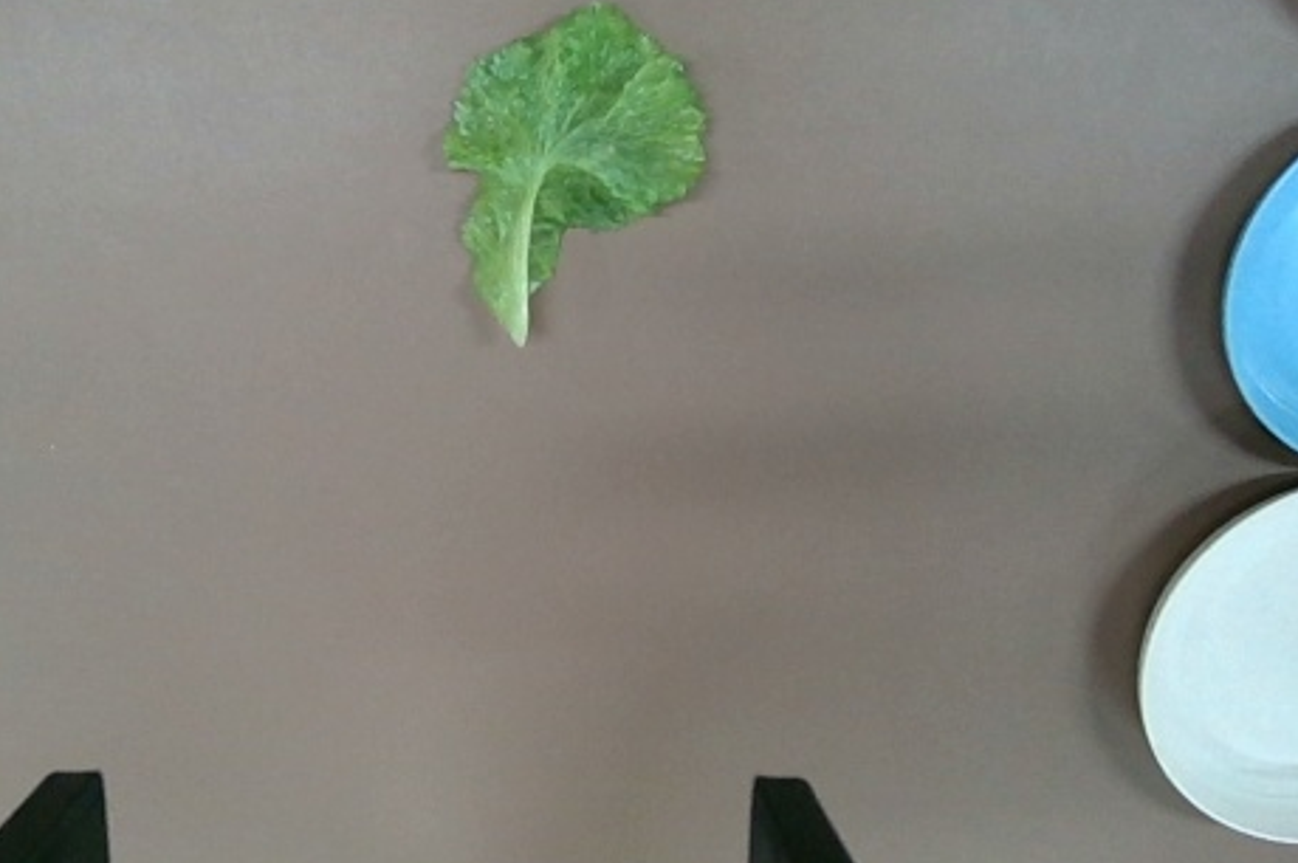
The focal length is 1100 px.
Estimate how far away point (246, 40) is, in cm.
56.3
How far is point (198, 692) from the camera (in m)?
0.657
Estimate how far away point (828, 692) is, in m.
0.647
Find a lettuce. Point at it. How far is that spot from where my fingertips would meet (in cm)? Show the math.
Where the fingertips would meet: at (428, 840), depth ≈ 16.4 cm
Lettuce: at (579, 119), depth ≈ 55.4 cm
Forward = object depth - fingertip depth = 55.4 - 16.4 = 39.0 cm
Right of the fingertips ≈ 5.2 cm
Down from the fingertips ≈ -21.8 cm
Total distance = √(forward² + right² + down²) = √(39.0² + 5.2² + (-21.8)²) = 45.0 cm
